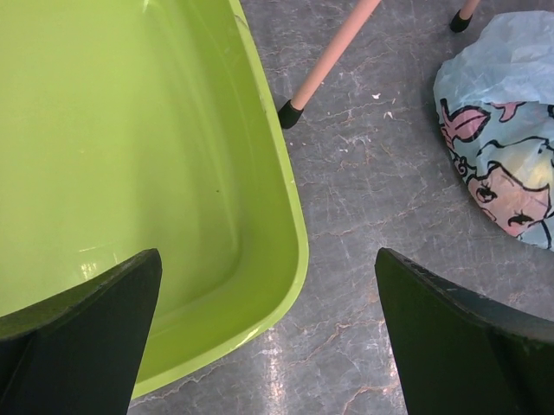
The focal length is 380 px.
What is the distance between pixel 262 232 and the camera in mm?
318

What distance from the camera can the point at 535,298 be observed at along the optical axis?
17.67 inches

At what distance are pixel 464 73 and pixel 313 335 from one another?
0.973ft

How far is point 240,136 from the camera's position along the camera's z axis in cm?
31.8

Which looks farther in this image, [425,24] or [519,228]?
[425,24]

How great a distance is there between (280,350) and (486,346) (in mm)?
291

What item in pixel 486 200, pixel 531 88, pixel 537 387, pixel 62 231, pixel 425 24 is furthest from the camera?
pixel 425 24

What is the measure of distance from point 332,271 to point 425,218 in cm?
12.7

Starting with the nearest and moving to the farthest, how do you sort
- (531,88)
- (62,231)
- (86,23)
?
(62,231)
(86,23)
(531,88)

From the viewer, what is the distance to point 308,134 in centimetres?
37.8

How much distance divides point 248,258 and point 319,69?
17.3cm

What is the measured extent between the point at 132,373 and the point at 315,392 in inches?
10.72

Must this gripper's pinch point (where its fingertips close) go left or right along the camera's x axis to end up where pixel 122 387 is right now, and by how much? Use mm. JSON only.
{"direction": "left", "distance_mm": 41}

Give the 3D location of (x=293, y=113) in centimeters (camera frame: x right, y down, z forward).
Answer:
(1.5, -8.7, 34.9)

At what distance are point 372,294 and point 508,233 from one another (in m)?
0.172

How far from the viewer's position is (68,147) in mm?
303

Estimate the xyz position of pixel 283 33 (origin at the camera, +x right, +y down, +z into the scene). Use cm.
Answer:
(0.6, -17.8, 38.3)

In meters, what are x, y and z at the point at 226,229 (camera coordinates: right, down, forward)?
(-0.046, 0.020, 0.336)

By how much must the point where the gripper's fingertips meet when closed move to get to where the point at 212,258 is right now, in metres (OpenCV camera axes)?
(-0.053, 0.026, 0.179)

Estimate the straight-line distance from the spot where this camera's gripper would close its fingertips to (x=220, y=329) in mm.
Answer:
142

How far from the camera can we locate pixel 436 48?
448 millimetres

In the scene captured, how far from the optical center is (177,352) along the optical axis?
0.835ft

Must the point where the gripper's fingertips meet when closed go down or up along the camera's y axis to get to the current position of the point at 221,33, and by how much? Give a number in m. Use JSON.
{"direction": "up", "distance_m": 0.160}

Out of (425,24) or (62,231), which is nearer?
(62,231)

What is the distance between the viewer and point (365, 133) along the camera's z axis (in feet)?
1.313

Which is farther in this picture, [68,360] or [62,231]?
[62,231]

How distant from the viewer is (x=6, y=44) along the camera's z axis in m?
0.297
